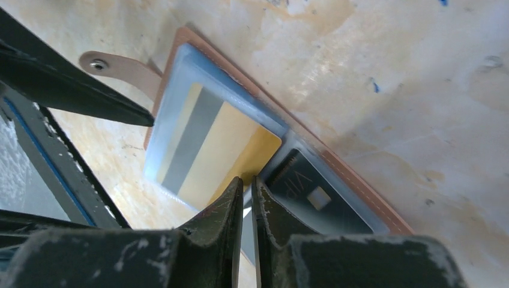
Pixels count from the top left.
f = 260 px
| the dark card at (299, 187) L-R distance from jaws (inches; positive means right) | 1.1 |
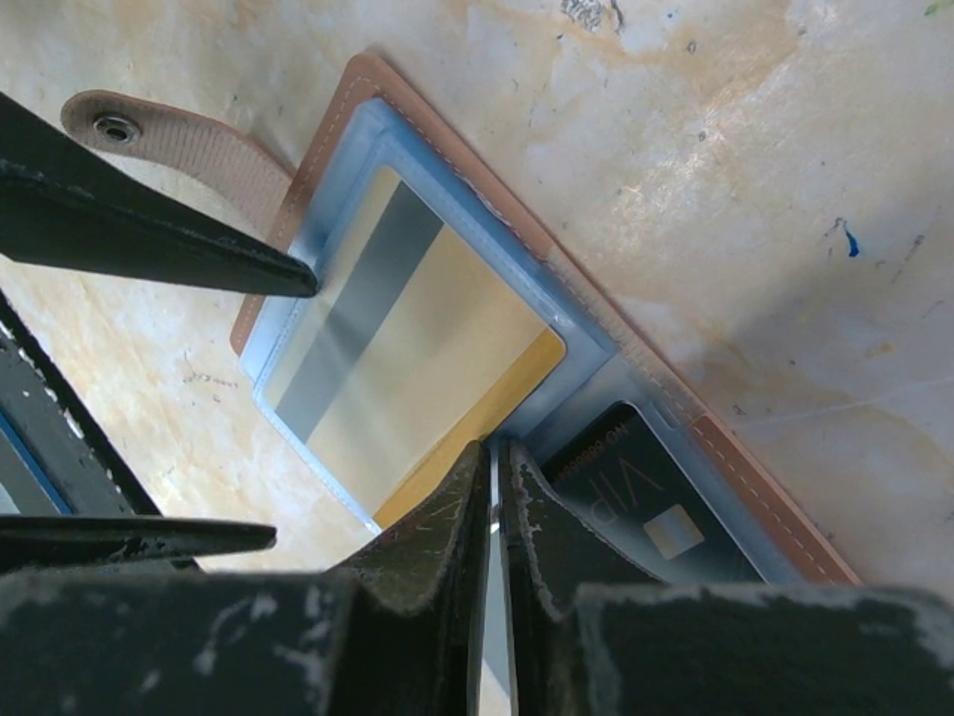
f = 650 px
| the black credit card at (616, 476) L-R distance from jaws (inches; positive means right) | 1.0 |
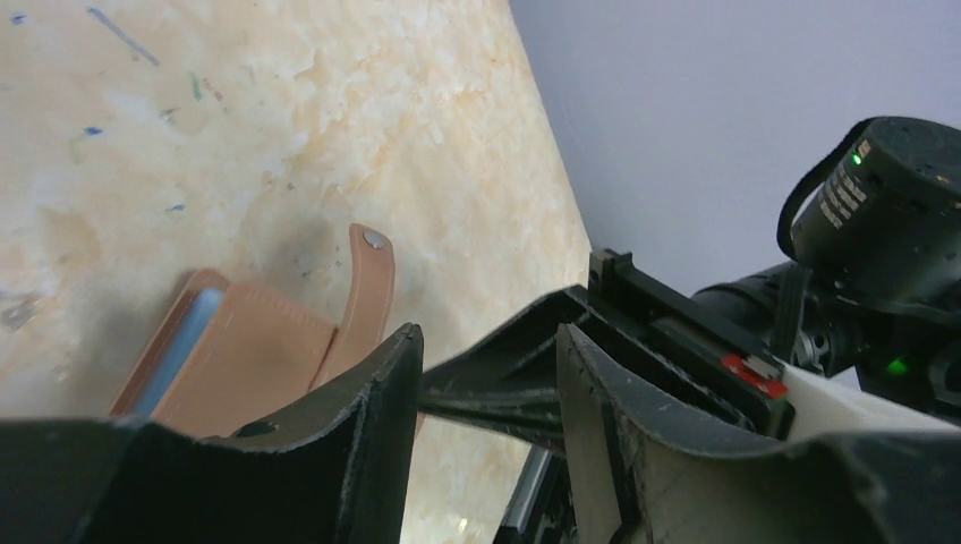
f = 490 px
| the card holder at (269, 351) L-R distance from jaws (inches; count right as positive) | -3.6 |
